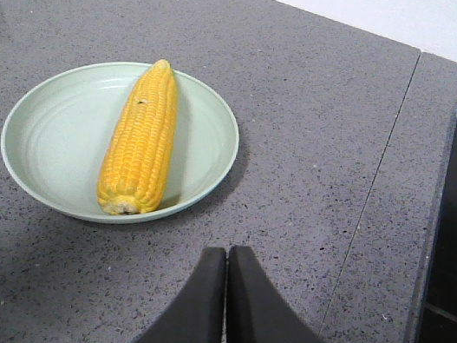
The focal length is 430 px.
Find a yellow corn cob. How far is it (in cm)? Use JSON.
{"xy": [135, 165], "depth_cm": 31.3}
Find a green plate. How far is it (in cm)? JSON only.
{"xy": [56, 135], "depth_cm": 37.8}
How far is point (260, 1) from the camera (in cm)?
62.1
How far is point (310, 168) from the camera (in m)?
0.400
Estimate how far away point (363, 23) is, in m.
0.599
